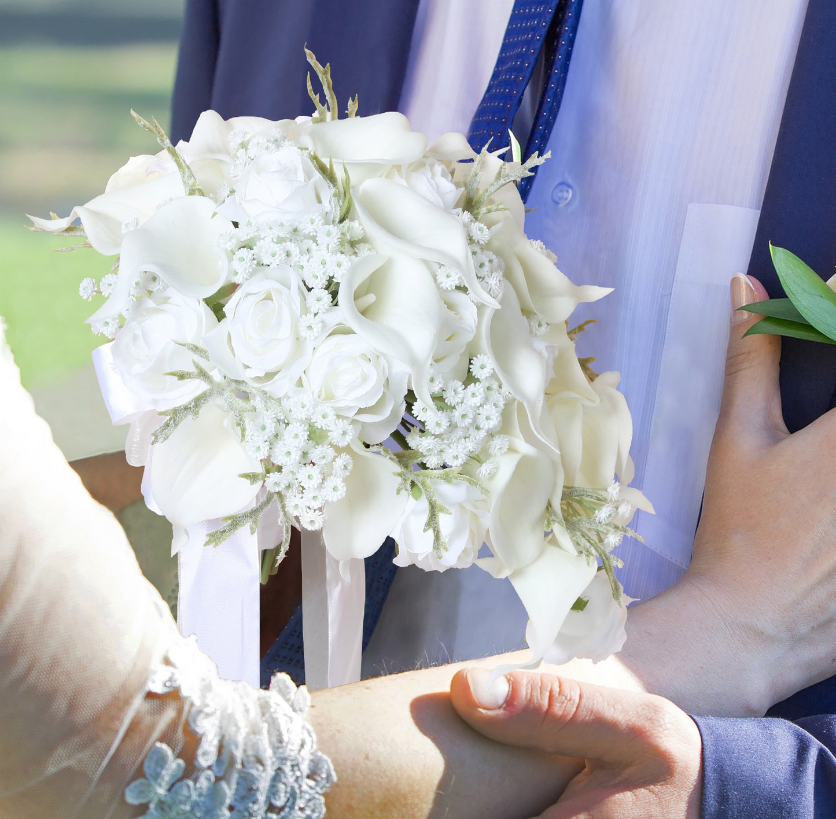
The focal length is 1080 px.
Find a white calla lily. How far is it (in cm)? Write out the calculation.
Pixel: (519, 361)
Edges: (503, 294), (554, 456)
Size in the image = sqrt((554 - 503)^2 + (456 - 294)^2) = 170 px
Real size: about 7.1 cm
Distance = focal length * real size / size in the image = 1080 * 7.1 / 170 = 45.1 cm
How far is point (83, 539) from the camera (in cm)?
43.0
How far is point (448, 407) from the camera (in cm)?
44.2
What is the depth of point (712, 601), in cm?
65.4
